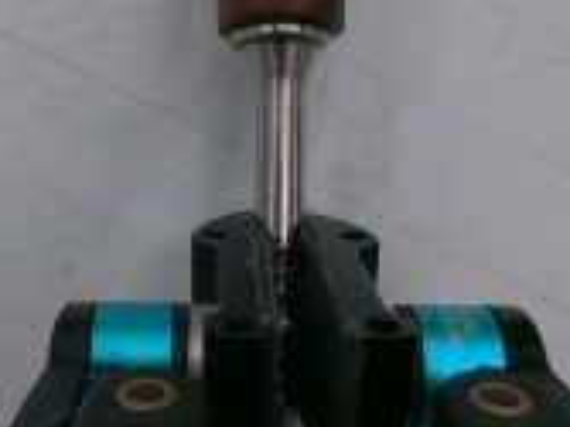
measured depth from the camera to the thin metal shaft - 10 cm
